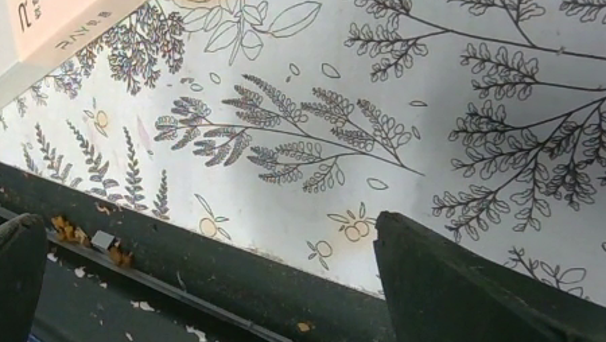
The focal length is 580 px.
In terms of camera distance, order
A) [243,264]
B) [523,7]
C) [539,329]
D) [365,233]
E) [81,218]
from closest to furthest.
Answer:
[539,329] < [523,7] < [365,233] < [243,264] < [81,218]

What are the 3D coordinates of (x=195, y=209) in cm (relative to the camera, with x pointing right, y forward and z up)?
(-4.3, 22.6, -1.5)

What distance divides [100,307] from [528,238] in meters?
0.203

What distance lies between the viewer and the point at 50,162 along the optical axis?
280 mm

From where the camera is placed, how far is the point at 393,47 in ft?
0.550

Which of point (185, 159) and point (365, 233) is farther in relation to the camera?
point (185, 159)

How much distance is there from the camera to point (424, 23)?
0.162 metres

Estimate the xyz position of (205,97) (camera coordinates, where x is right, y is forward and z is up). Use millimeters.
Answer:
(-36, 211, 27)

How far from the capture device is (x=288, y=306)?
0.232m

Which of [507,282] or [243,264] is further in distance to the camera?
[243,264]

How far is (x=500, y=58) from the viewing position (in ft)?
0.502

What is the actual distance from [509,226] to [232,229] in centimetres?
9.8

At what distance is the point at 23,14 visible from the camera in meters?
0.236

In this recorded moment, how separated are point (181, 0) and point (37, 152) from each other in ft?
0.433

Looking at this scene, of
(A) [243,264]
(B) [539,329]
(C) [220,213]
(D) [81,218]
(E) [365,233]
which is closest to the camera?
(B) [539,329]

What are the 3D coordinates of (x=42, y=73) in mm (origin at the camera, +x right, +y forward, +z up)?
(-125, 262, 47)

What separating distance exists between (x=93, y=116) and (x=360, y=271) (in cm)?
14.0

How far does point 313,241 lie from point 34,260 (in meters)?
0.093

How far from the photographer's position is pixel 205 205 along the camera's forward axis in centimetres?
22.2

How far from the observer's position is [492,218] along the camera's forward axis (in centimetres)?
16.3

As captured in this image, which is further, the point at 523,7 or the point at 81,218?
the point at 81,218

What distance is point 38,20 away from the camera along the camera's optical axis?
0.751ft
